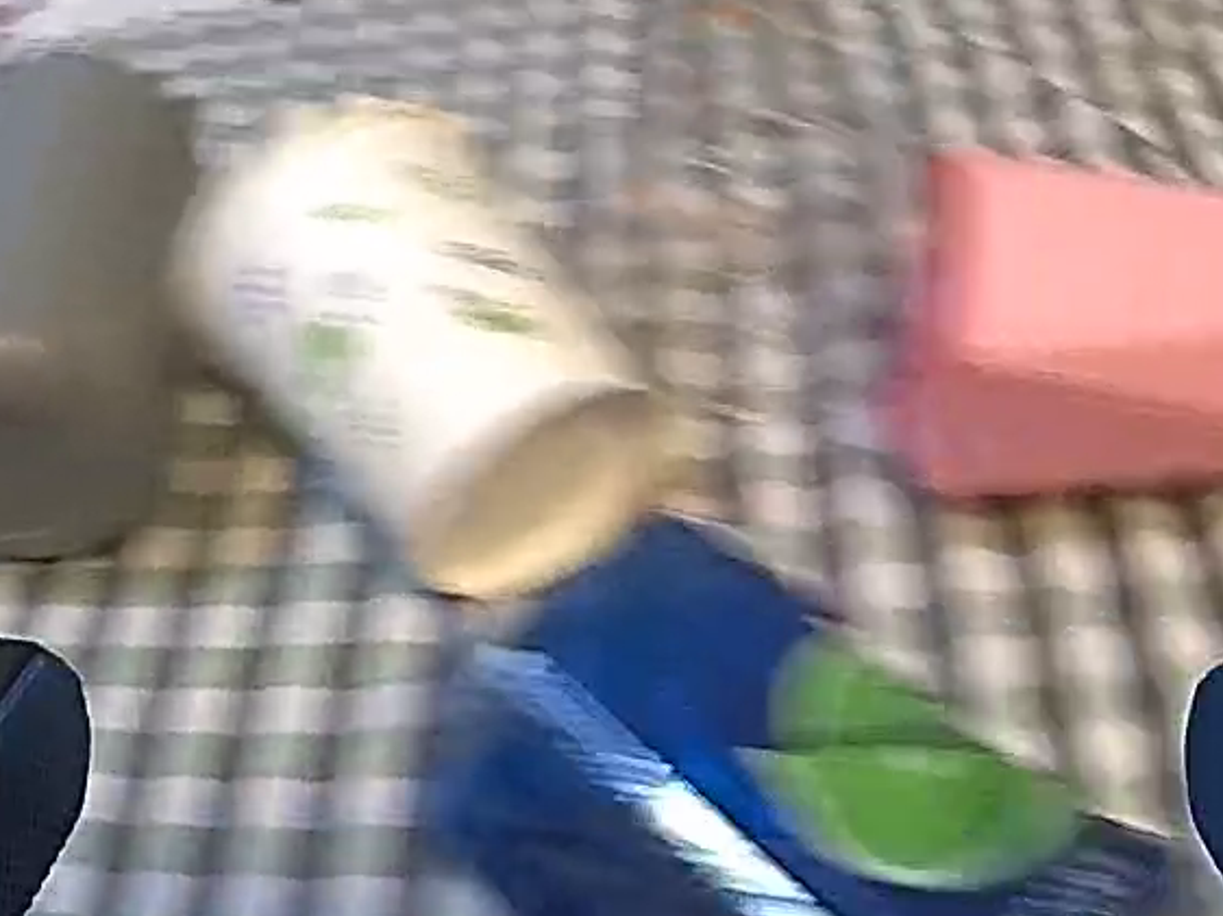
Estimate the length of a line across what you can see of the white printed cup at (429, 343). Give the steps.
Actual size ≈ 6.0 cm
Opposite edges: (296, 442), (551, 253)
Apparent size = √((551 - 296)² + (442 - 253)²) = 317 px
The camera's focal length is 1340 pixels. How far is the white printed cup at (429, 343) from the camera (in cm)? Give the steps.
Depth = focal length × actual size / apparent size = 1340 × 6.0 / 317 = 25.4 cm
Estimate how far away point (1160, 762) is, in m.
0.21
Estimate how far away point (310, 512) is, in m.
0.28
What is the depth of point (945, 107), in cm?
35.7
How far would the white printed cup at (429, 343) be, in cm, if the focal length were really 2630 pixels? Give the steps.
Depth = focal length × actual size / apparent size = 2630 × 6.0 / 317 = 49.8 cm
